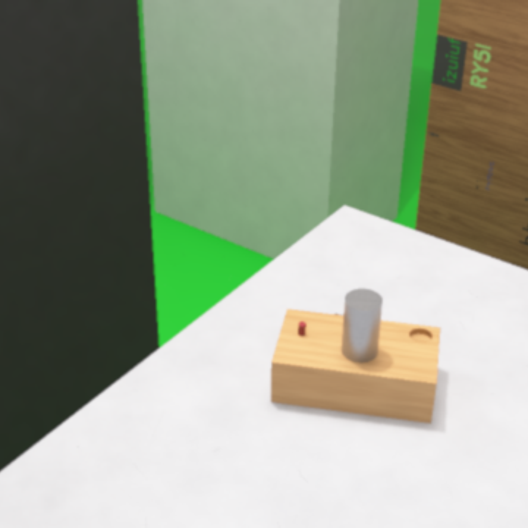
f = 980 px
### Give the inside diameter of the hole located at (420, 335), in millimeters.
22 millimeters

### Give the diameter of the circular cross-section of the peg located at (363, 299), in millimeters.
34 millimeters

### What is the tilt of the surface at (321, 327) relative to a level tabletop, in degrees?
0°

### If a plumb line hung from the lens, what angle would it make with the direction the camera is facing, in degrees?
56°

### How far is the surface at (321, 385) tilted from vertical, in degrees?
0°

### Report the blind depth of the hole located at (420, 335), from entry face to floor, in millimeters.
7 millimeters

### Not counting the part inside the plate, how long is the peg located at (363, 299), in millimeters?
57 millimeters

